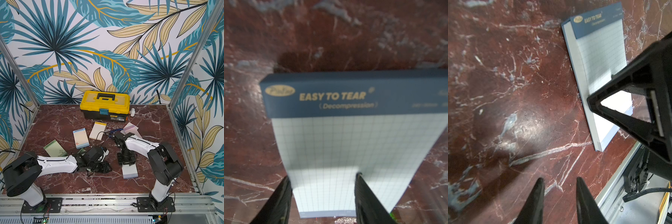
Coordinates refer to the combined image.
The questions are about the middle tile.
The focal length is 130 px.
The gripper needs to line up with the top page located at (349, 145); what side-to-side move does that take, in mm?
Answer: right by 16 millimetres
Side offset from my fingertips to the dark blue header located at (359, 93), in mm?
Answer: right by 15 millimetres
